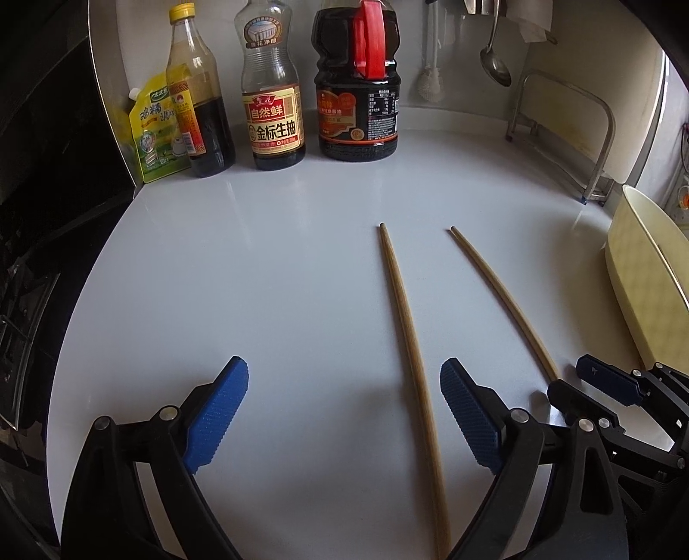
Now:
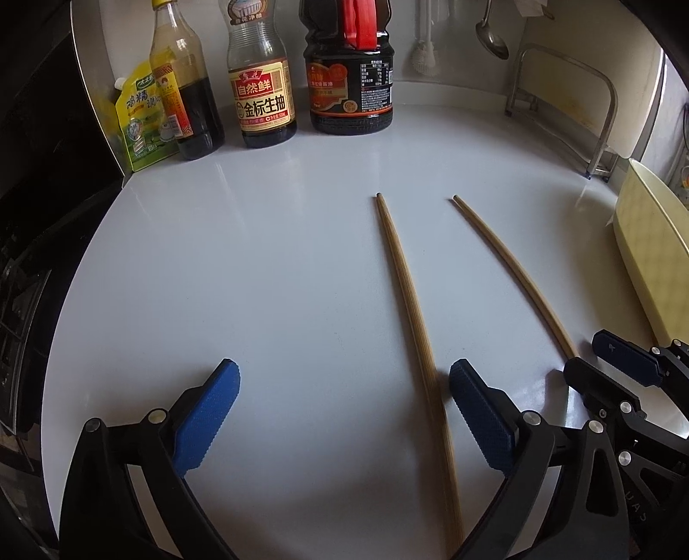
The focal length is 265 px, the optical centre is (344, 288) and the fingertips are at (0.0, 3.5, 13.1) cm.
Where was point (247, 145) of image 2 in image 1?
[258, 167]
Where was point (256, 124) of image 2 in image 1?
[267, 148]
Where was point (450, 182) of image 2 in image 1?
[448, 211]
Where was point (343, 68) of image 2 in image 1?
[352, 97]
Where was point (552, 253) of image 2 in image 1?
[541, 281]
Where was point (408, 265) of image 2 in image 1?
[406, 292]
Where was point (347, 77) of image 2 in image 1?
[355, 106]
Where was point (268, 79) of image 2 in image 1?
[281, 104]
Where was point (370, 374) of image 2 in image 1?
[368, 385]
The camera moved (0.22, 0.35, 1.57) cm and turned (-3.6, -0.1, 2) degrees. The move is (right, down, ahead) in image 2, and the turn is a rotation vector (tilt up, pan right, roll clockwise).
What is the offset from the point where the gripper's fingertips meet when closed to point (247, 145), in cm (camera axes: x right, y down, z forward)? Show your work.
In image 1: (258, 167)
Lens distortion: too large to triangulate
Depth ≈ 26.1 cm
Right of the camera ≈ -11.3 cm
Down from the camera ≈ -16.7 cm
From the fingertips = (right, down, depth) − fingertips = (-11.3, -16.7, 26.1) − (0.0, 3.5, 13.1) = (-11.3, -20.2, 13.0) cm
Between the fingers? no
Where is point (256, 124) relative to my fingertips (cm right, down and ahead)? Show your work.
In image 1: (267, 148)
Lens distortion: too large to triangulate
Depth ≈ 23.0 cm
Right of the camera ≈ -9.4 cm
Down from the camera ≈ -17.3 cm
From the fingertips = (right, down, depth) − fingertips = (-9.4, -17.3, 23.0) − (0.0, 3.5, 13.1) = (-9.4, -20.8, 9.9) cm
Between the fingers? no
